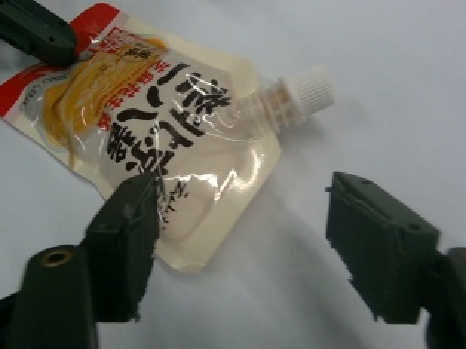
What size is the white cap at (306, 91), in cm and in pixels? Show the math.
Real span ~ 1.7 cm
Edges: (293, 98), (330, 80)
Apparent span = sqrt((330 - 293)**2 + (98 - 80)**2) = 41 px
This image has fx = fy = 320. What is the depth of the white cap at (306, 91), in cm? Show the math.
Distance from the camera = focal length * real span / apparent span = 320 * 1.7 / 41 = 13.3 cm
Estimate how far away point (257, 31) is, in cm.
17.9
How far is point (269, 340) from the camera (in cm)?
11.7
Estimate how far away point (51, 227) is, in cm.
15.0
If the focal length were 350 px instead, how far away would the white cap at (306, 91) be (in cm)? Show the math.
Distance from the camera = focal length * real span / apparent span = 350 * 1.7 / 41 = 14.5 cm
